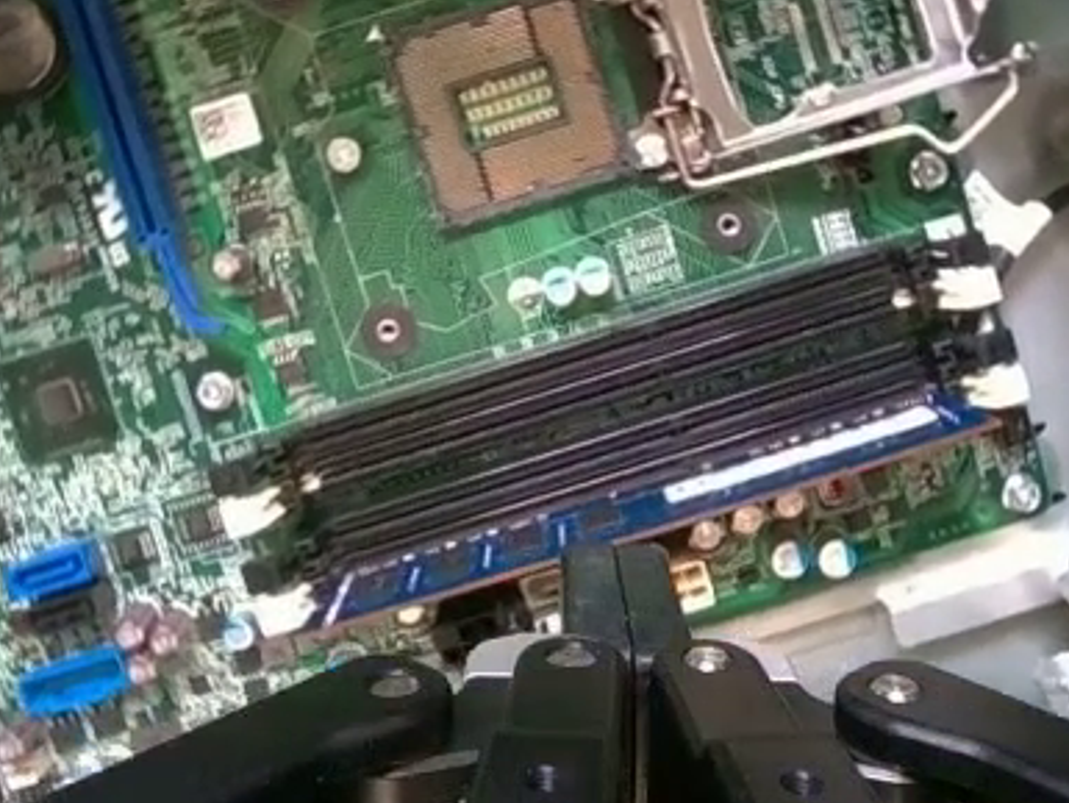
Question: Suppose the camera were aimed squarely at the open CPU socket at (512, 104). Which way, left or right, should it pan to center the ram at (681, 487)?
Answer: Right

Question: Would pushing the ram at (681, 487) to the right, as seen from the camera, move it toward the open CPU socket at (512, 104)?
Answer: No

